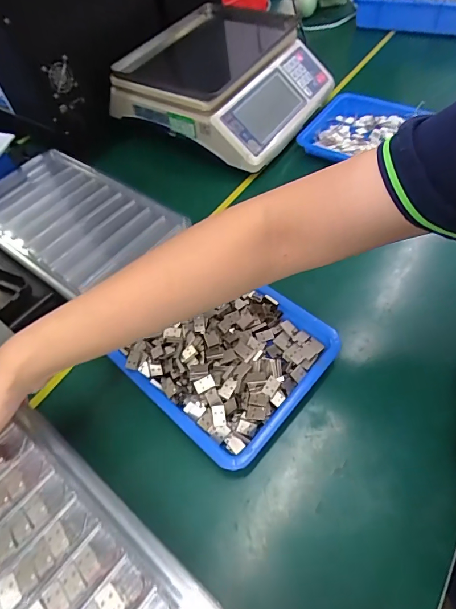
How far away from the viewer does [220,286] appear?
12.39 inches

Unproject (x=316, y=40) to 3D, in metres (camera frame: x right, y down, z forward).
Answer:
(0.202, -0.603, 0.854)

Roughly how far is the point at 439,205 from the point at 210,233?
158mm

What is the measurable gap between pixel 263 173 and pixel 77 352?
0.406 meters

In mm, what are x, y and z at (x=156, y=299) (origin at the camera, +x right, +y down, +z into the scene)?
(-55, -4, 306)

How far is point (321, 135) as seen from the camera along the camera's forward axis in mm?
609

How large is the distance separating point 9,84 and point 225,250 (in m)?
0.545

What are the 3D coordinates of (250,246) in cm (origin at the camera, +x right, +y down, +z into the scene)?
(1.8, -4.5, 29.7)

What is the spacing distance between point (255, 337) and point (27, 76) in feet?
1.671

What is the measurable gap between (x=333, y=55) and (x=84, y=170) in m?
0.672

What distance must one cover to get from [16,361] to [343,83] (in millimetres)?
737

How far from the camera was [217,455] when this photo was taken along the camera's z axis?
35.0 centimetres

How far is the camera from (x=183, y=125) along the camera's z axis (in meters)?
0.579

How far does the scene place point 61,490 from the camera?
0.301 meters

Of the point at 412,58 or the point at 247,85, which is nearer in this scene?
the point at 247,85

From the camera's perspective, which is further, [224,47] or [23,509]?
[224,47]

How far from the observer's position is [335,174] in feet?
0.937

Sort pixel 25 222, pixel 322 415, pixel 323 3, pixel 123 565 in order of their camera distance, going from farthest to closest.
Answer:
pixel 323 3
pixel 25 222
pixel 322 415
pixel 123 565

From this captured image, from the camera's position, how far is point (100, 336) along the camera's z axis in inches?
11.94

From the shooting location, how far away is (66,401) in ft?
1.366

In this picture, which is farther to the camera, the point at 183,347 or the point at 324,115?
the point at 324,115

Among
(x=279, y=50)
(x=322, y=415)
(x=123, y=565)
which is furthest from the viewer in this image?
(x=279, y=50)

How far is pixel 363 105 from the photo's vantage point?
2.068 ft
